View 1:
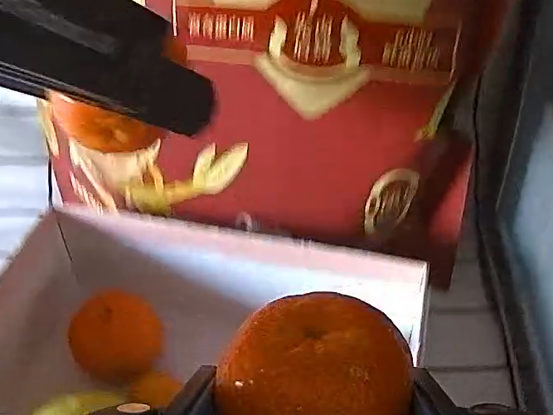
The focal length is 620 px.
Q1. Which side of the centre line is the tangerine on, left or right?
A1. left

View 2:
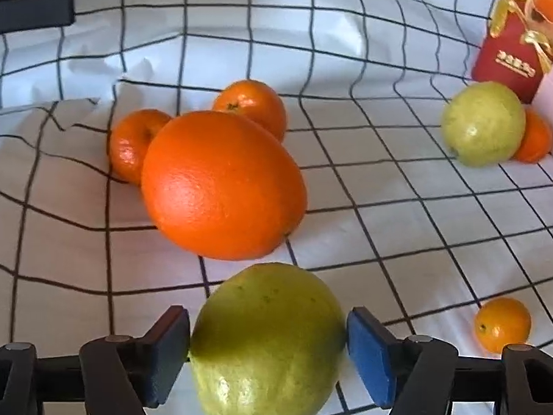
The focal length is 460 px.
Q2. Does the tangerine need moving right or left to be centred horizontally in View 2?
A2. right

